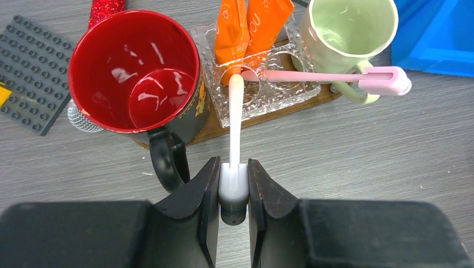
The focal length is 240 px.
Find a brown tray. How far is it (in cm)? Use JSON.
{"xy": [213, 130], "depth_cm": 29.7}
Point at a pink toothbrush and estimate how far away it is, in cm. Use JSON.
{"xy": [384, 81], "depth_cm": 15.8}
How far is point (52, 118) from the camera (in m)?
0.31
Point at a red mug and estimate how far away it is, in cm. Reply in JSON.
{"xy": [138, 94], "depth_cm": 28.6}
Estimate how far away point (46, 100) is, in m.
0.31
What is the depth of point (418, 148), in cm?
32.7
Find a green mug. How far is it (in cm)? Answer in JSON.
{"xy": [347, 27], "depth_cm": 28.5}
